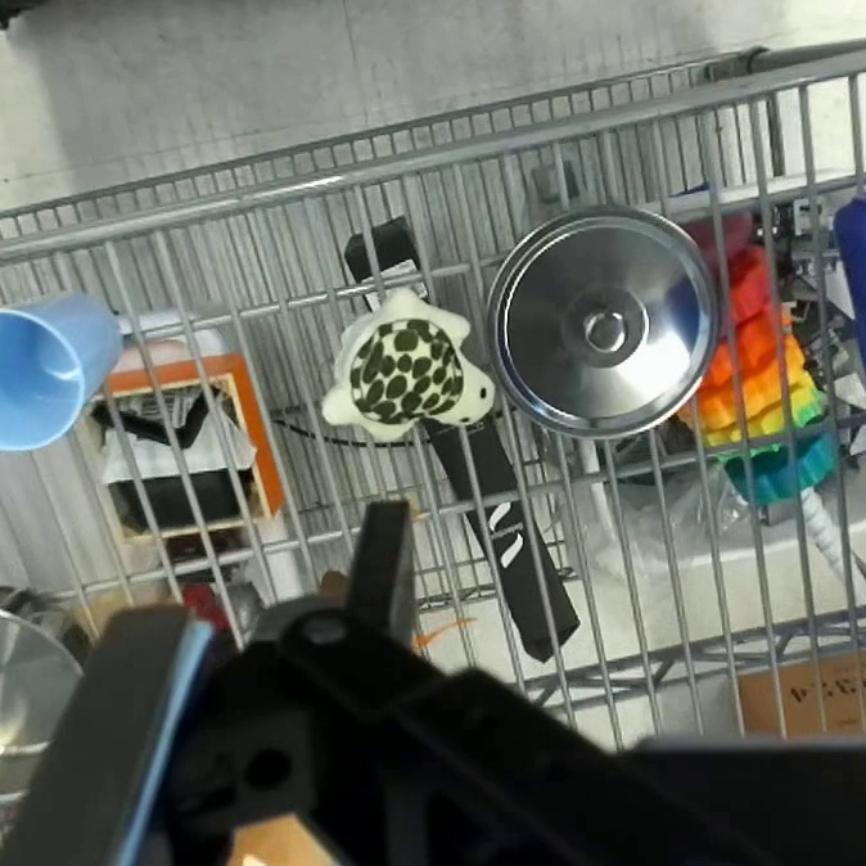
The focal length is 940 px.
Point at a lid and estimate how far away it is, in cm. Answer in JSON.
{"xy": [603, 337], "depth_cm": 37.7}
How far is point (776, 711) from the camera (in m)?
1.163
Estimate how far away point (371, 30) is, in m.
1.047
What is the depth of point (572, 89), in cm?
104.3
